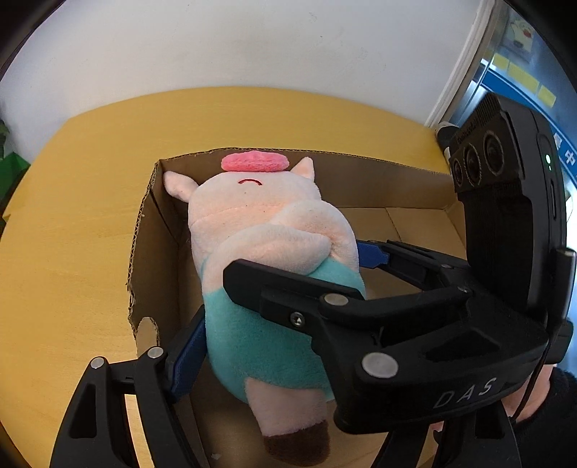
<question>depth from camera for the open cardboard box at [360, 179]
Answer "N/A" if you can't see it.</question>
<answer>237 millimeters</answer>
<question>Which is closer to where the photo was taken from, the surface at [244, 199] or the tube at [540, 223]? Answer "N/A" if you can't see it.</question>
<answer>N/A</answer>
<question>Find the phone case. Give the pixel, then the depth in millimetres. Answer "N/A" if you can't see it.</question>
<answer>N/A</answer>
